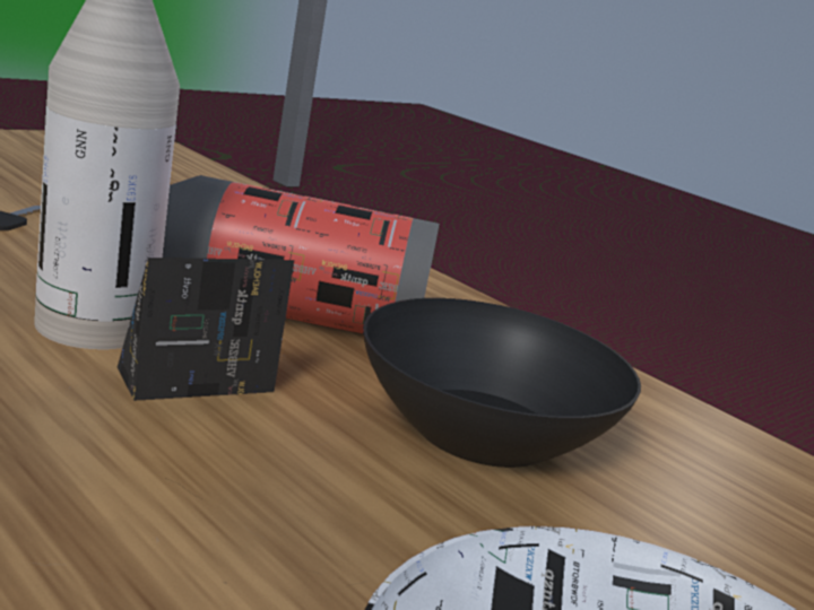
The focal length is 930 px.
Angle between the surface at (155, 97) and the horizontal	90 deg
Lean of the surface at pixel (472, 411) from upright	16 deg
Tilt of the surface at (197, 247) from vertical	9 deg
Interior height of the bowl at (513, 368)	0.039 metres
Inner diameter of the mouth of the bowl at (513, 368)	0.128 metres
